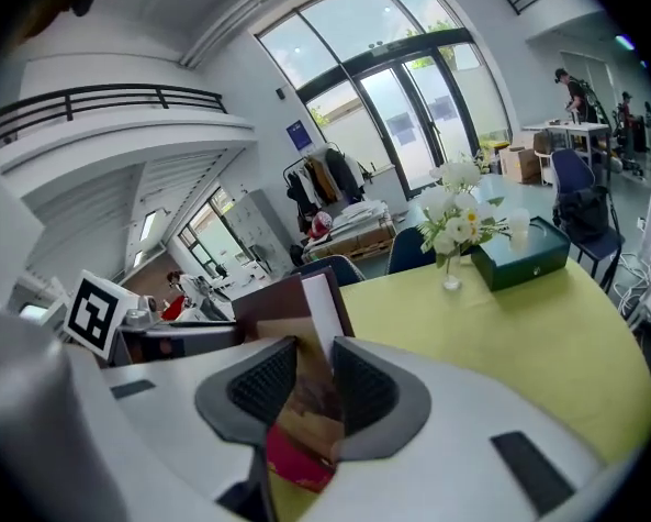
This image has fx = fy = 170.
<question>From this vantage point, how far off is the surface at (267, 281)? Answer in feet. Just the number.</question>
<answer>12.1</answer>
<question>distance camera the surface at (393, 136)
Answer in feet. Just the number.</question>
<answer>7.8</answer>
<question>is the surface at (373, 126) behind the surface at (437, 261) depth-wise</question>
<answer>yes</answer>
<question>Check if the surface at (310, 112) is closer to camera than the surface at (223, 202).</question>
<answer>yes</answer>
<question>Quick check: how far is the surface at (277, 250) from the surface at (437, 261)? Answer in feet. Just the number.</question>
<answer>10.9</answer>
<question>Using depth, how far is the surface at (310, 112) from the surface at (223, 202)? Answer in feet. Just the number.</question>
<answer>9.8</answer>
